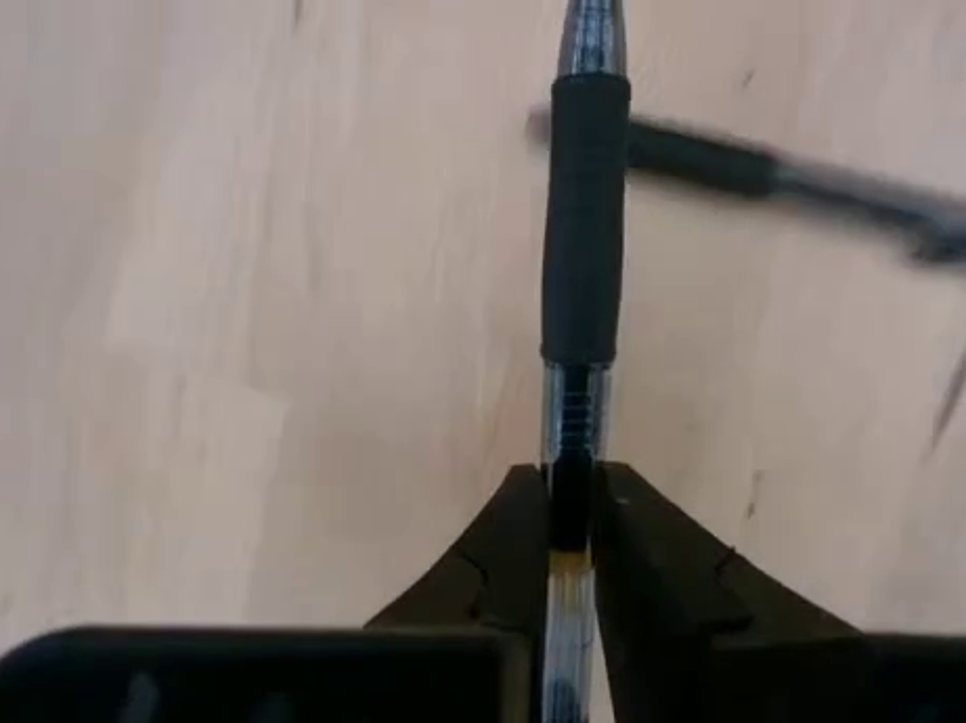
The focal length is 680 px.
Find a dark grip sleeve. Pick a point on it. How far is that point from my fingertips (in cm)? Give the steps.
Where the fingertips would meet: at (565, 502), depth ≈ 11.0 cm
Dark grip sleeve: at (591, 95), depth ≈ 8.7 cm
Ahead = object depth - fingertip depth = 8.7 - 11.0 = -2.3 cm
Right of the fingertips ≈ 0.1 cm
Down from the fingertips ≈ -5.6 cm
Distance = sqrt(ahead^2 + right^2 + down^2) = sqrt((-2.3)^2 + 0.1^2 + (-5.6)^2) = 6.1 cm
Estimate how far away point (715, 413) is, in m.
0.151
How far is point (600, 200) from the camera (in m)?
0.089
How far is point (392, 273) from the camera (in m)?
0.152
